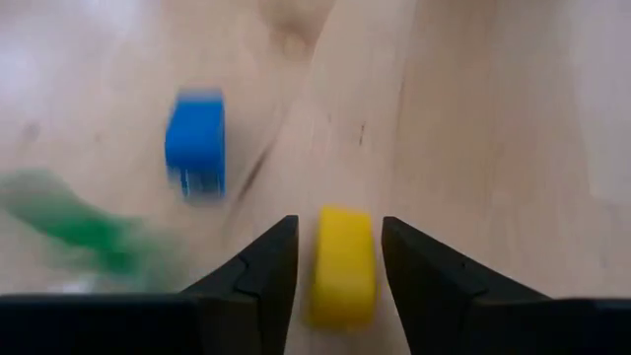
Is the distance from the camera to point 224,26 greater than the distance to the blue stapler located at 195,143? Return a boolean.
true

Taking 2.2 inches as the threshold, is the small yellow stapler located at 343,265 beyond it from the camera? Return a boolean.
true

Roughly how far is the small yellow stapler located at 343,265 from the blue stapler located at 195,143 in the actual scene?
2.5 inches

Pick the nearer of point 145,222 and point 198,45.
point 145,222

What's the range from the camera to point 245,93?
5.8 inches

